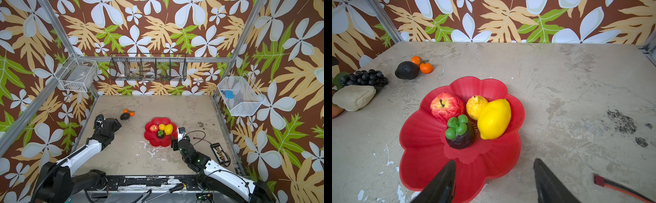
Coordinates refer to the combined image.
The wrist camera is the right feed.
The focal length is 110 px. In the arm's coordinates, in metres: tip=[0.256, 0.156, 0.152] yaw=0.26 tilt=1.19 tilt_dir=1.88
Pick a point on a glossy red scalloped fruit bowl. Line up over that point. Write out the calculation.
Glossy red scalloped fruit bowl: pixel (423, 140)
Spot straight below the gripper: (502, 188)
Gap right in the image ≈ -0.166 m
Gap up in the image ≈ 0.079 m
Image right, in the arm's axes = (cos(yaw), sin(yaw)) = (cos(0.26), sin(0.26)) = (0.966, 0.257)
Image up, in the arm's axes = (-sin(yaw), cos(yaw)) = (-0.257, 0.966)
Move = gap right * image right + gap up * image up = -0.166 * (0.966, 0.257) + 0.079 * (-0.257, 0.966) = (-0.181, 0.034) m
Target = tip + move = (0.256, 0.156) + (-0.181, 0.034) = (0.075, 0.190) m
Length of the move = sqrt((-0.181)^2 + 0.034^2) = 0.184 m
Already lined up (within 0.02 m)? 0.184 >= 0.02, so no
